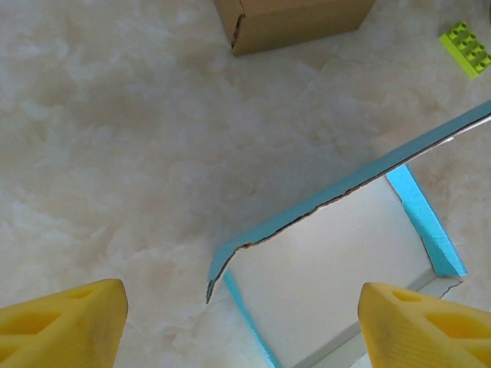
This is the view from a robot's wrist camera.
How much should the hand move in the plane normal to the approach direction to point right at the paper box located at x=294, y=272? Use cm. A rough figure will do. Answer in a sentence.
The in-plane displacement from the gripper axis to the paper box located at x=294, y=272 amounts to 5 centimeters right and 12 centimeters down.

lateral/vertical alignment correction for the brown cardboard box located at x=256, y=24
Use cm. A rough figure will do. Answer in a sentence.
The move is 1 centimeter right and 8 centimeters up.

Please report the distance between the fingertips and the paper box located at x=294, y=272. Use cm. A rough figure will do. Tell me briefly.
roughly 20 centimeters

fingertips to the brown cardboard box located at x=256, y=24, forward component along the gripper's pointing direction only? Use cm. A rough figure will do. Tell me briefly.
Close to 24 centimeters.

